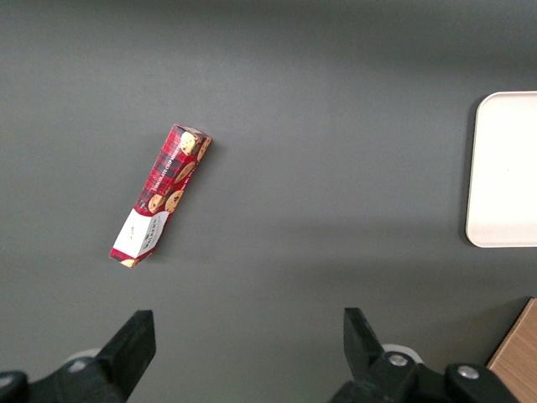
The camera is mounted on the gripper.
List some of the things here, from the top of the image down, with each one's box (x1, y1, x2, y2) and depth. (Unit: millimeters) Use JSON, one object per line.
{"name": "white tray", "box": [467, 92, 537, 247], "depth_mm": 558}
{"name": "red cookie box", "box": [110, 124, 212, 268], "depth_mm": 450}

